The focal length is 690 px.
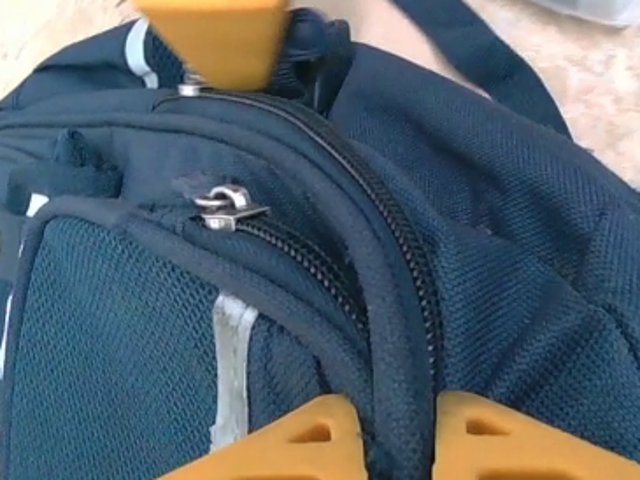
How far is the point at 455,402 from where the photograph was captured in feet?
0.29

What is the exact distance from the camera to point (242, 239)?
124mm

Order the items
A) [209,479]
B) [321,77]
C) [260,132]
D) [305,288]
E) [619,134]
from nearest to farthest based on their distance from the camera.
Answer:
1. [209,479]
2. [305,288]
3. [260,132]
4. [321,77]
5. [619,134]

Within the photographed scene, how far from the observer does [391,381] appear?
8.7 cm

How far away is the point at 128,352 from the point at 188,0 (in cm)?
7.7

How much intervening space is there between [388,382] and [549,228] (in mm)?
77

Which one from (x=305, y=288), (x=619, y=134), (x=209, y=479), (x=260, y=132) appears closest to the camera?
(x=209, y=479)

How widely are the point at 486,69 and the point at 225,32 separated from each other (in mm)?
146

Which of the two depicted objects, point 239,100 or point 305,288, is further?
point 239,100

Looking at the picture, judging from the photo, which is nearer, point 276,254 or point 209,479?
point 209,479

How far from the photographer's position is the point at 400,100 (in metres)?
0.18

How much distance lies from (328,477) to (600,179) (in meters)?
0.10

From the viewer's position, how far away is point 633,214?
137 millimetres

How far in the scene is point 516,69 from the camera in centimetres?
26.4

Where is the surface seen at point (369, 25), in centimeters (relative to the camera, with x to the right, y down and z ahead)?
(2.4, -10.4, 32.3)

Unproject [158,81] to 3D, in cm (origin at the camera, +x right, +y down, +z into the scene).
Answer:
(-5.9, -5.8, 25.2)

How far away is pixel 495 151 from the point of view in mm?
160

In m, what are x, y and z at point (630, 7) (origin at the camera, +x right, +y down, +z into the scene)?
(0.121, -0.090, 0.249)

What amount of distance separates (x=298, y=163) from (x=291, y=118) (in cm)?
1.7

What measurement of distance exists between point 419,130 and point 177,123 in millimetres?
61

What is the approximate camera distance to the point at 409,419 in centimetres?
8.2

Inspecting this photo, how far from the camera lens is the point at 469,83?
28.3 centimetres

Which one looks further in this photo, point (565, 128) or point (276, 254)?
point (565, 128)
